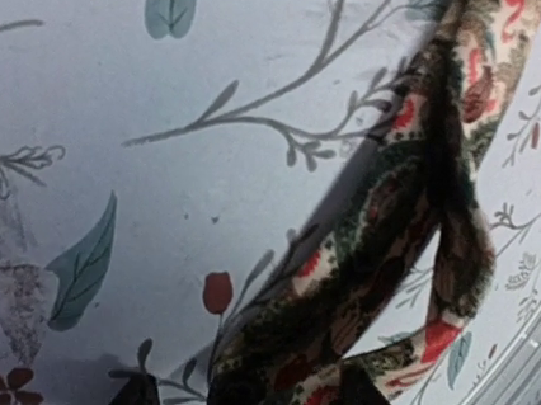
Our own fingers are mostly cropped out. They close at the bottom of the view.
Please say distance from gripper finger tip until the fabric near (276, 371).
0.4 inches

